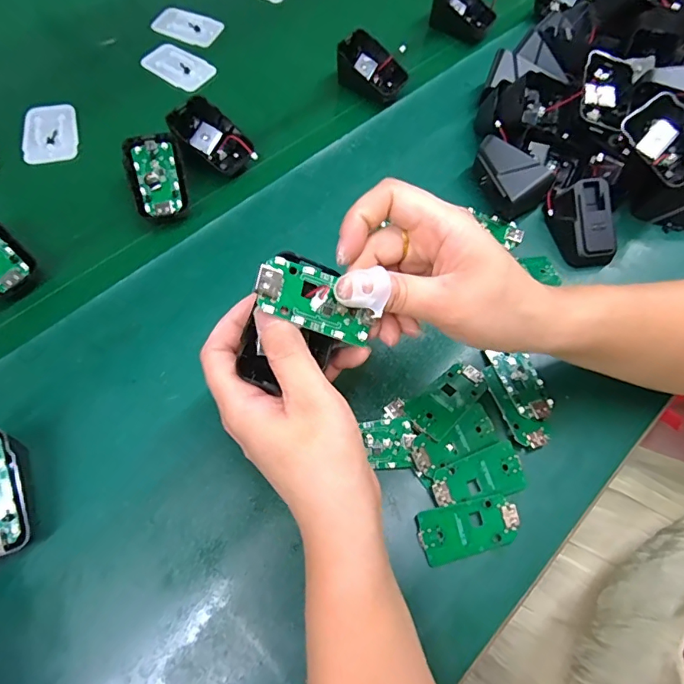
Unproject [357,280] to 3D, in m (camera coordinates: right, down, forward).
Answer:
(0.008, -0.030, 0.227)

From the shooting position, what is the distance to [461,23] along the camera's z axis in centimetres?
51.0

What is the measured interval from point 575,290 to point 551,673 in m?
0.22

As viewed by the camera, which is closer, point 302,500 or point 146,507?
point 302,500

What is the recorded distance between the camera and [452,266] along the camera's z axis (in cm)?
22.8

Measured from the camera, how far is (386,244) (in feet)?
0.80

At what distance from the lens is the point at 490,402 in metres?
0.33

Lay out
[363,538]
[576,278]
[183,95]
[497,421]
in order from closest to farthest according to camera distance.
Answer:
[363,538], [497,421], [576,278], [183,95]

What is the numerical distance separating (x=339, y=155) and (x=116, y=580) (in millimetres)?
370

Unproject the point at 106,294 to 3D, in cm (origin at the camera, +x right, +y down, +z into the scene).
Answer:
(-17.6, -3.6, 35.1)

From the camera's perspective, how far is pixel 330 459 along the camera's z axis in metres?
0.20

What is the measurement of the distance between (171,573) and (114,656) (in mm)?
48

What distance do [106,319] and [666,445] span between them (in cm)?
77.7

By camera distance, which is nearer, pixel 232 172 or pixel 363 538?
pixel 363 538

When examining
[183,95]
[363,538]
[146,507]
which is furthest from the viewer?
[183,95]

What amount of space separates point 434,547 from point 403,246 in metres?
0.18

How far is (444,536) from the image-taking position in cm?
29.1

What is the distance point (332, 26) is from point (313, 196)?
0.51 metres

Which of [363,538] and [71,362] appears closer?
[363,538]

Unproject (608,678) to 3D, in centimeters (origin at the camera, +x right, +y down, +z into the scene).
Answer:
(11.9, 15.1, 21.0)

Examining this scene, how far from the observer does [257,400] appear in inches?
8.49

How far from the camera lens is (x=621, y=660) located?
0.21 metres

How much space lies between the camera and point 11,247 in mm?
347
